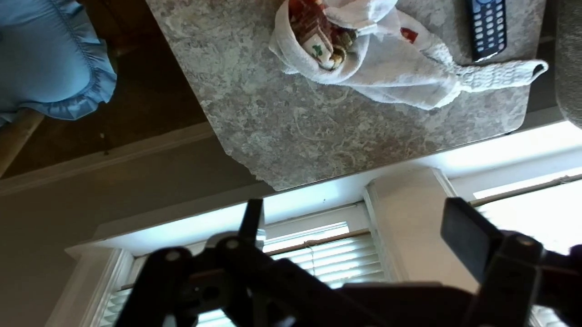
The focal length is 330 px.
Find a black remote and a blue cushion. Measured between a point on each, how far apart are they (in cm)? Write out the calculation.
Black remote: at (496, 40), depth ≈ 47.7 cm
Blue cushion: at (57, 75), depth ≈ 59.3 cm
Gap in the image plane ≈ 70.9 cm
Depth gap = 59.3 − 47.7 = 11.6 cm
Distance = √(gap in the image plane² + depth gap²) = √(70.9² + 11.6²) = 71.8 cm
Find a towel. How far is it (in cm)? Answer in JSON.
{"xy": [397, 65], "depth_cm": 46.5}
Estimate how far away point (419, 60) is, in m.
0.463
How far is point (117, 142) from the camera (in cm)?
120.3
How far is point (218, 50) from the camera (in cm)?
48.6
